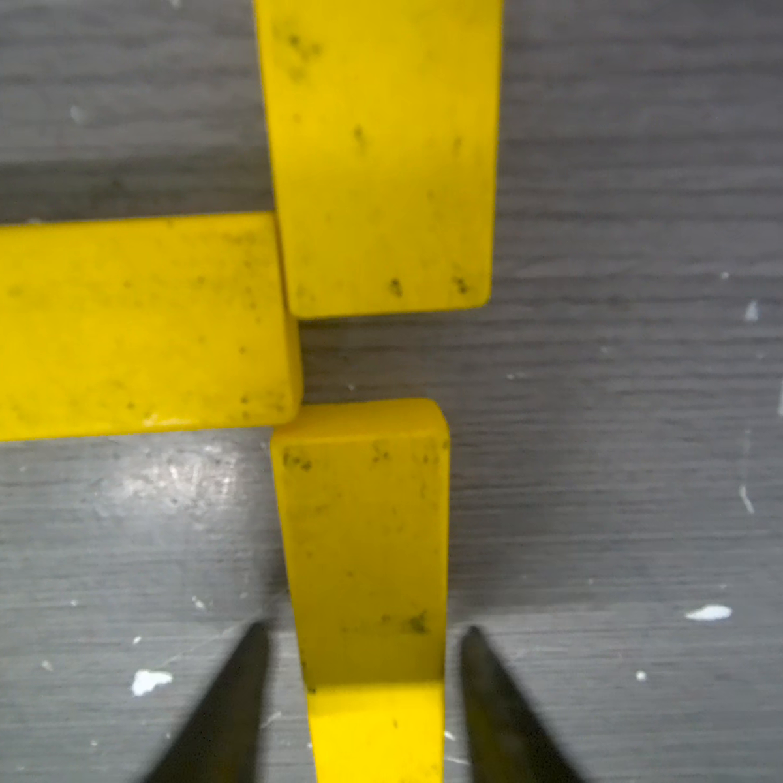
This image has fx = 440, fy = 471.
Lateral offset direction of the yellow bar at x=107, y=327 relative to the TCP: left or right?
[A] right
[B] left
[B]
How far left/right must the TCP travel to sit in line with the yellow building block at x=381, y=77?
0.1 cm to the left
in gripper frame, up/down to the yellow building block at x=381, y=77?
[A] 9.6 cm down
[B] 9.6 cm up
[B]
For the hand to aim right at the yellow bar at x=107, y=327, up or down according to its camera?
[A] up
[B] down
[A]
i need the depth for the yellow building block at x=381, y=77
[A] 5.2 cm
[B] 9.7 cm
[A]
